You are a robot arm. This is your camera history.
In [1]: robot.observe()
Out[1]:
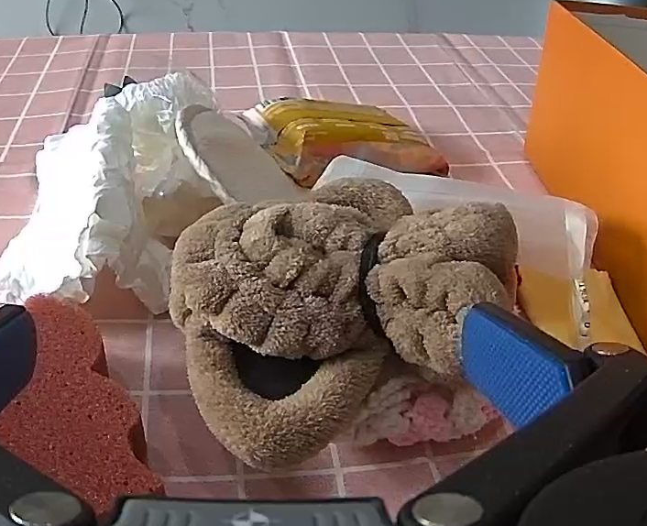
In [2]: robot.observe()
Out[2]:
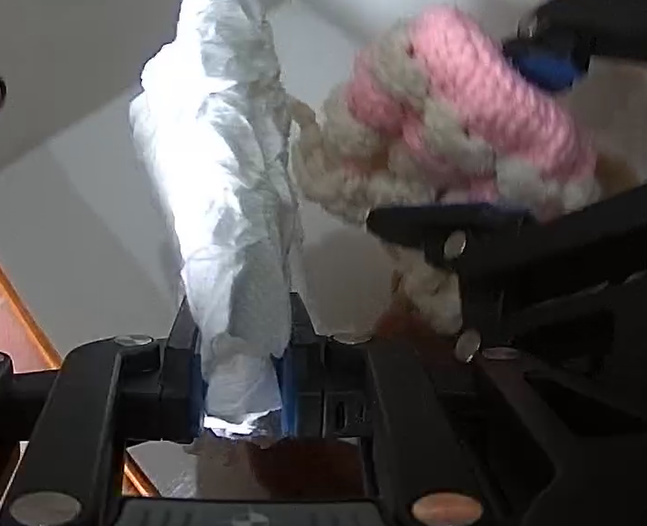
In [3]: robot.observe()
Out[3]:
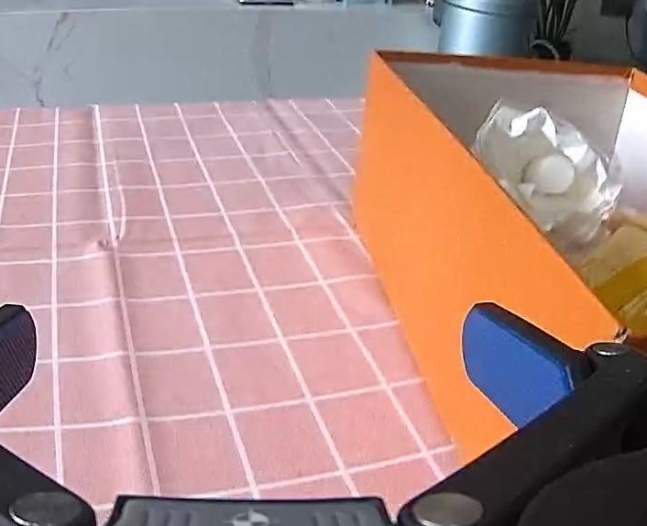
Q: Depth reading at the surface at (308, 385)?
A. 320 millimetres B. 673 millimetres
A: A.
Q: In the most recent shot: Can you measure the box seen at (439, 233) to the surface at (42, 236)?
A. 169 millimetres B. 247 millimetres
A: B.
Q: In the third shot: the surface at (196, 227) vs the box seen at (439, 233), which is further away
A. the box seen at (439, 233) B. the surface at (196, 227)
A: B.
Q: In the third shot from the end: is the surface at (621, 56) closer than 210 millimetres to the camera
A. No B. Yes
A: A.
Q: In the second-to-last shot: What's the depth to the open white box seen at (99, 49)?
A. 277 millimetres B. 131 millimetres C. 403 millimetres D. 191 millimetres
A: A.
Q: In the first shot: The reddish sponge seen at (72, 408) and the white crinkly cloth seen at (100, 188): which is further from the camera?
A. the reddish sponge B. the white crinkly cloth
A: B.
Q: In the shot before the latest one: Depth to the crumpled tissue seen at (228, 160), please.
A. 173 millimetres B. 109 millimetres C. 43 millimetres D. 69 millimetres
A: B.
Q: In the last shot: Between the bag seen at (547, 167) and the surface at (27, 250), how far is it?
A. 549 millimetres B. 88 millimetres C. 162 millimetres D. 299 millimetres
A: D.
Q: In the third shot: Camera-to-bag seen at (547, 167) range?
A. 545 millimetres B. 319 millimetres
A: B.
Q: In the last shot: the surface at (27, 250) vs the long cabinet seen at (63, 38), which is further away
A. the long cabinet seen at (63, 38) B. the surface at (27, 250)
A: A.
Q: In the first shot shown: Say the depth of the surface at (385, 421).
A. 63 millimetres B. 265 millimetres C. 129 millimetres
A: B.
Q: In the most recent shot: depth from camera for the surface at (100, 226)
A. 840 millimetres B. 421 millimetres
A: B.
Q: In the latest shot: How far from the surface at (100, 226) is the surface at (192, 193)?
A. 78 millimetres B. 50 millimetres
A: A.
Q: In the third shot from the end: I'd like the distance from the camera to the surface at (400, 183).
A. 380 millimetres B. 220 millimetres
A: A.
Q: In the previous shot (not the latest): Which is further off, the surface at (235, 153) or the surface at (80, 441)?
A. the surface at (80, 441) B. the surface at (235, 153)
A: B.
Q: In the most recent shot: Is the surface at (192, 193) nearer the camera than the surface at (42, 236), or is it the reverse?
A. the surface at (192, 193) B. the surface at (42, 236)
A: B.
